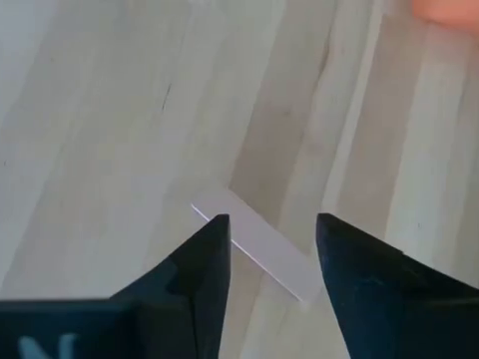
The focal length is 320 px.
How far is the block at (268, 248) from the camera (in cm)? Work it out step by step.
Real size ≈ 12.7 cm
Edges: (204, 193), (318, 291)
Size in pixels = √((318 - 204)² + (291 - 193)²) = 150 px
Depth = focal length · real size / size in pixels = 320 · 12.7 / 150 = 27.1 cm
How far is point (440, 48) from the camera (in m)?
0.322
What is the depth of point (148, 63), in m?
0.279
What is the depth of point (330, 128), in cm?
29.5
